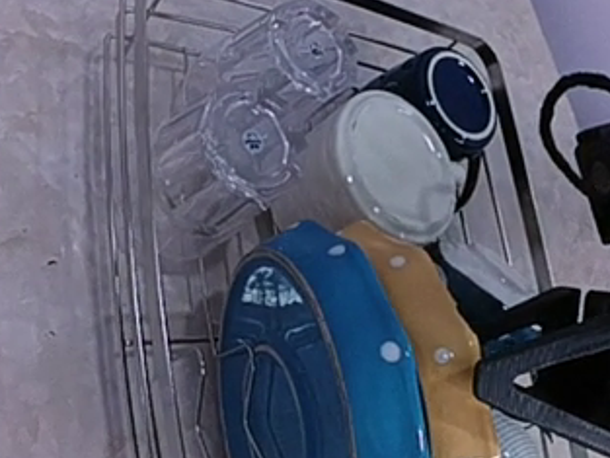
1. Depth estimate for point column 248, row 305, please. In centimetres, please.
35.1
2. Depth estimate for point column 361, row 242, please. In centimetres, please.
31.9
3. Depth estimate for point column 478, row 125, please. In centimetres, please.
47.7
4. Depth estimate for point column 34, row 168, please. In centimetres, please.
39.0
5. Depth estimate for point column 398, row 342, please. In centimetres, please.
25.6
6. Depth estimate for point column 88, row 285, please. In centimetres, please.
39.2
